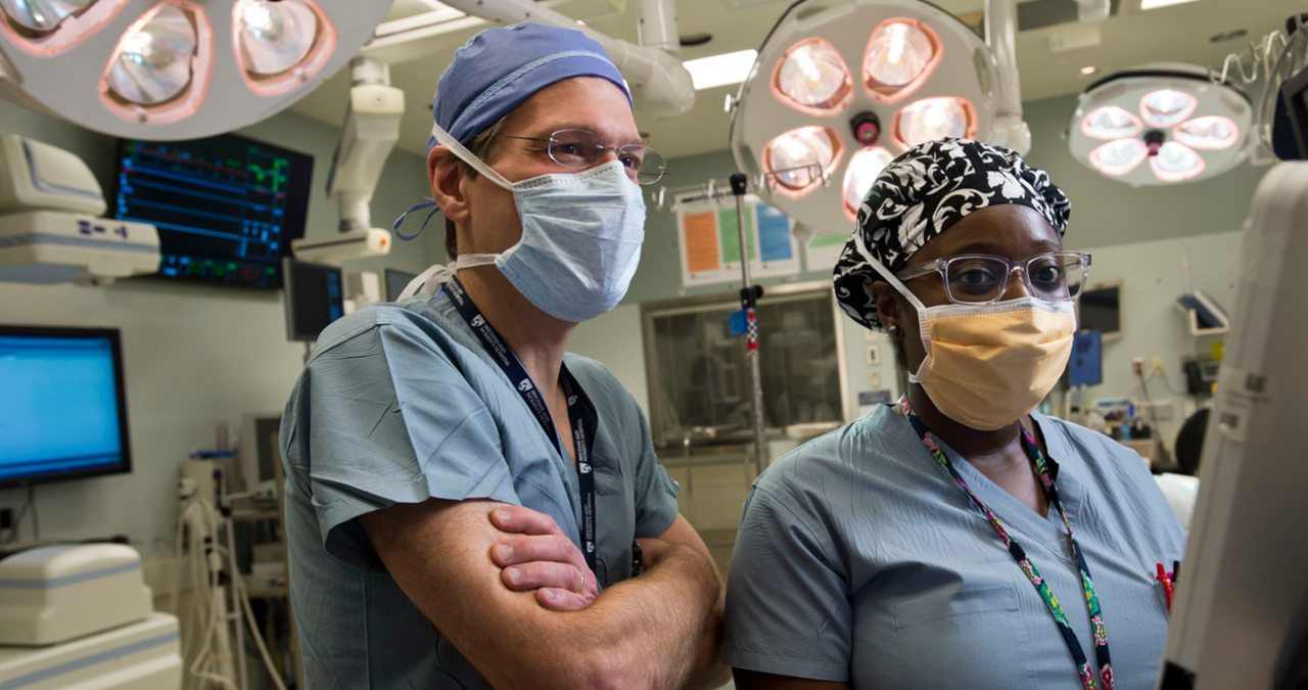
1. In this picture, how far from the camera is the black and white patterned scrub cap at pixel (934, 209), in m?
The camera is 1.117 metres from the black and white patterned scrub cap at pixel (934, 209).
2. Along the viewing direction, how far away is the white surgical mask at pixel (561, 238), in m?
Estimated at 1.063 metres.
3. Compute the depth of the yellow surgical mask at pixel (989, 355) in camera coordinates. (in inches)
Maybe 43.4 inches.
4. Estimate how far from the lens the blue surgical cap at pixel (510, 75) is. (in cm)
104.9 centimetres, roughly.
